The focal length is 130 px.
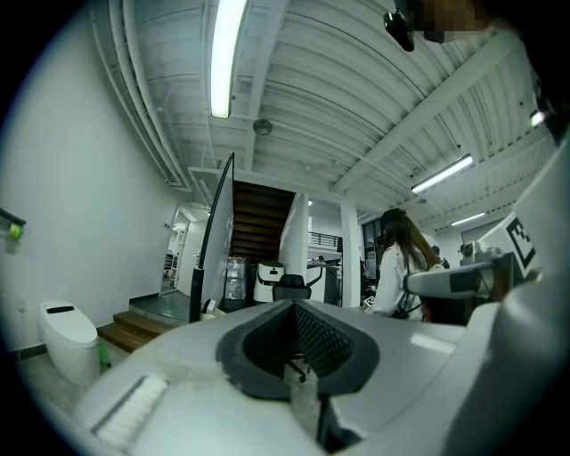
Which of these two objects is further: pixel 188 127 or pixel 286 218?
pixel 286 218

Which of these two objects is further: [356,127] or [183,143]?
[183,143]

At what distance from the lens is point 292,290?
1631 mm

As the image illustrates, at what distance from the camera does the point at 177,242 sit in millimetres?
3220

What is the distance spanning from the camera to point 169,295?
228.3cm

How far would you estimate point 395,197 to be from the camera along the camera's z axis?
2560 millimetres

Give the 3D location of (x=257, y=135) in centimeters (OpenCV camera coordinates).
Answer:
(-40.6, -129.6, 159.9)

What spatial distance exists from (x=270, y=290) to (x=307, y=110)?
285.6cm

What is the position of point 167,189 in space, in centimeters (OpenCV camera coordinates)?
(-237.2, -81.7, 209.1)

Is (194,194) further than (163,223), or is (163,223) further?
(194,194)

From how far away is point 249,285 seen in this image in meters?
2.677

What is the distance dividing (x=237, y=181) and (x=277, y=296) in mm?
2091

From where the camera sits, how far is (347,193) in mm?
2570

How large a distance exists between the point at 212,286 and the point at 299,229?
194.7 cm

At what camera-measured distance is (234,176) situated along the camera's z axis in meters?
2.095

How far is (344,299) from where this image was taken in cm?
210.0

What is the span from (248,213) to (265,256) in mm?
1241

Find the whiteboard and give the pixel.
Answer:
(218, 240)
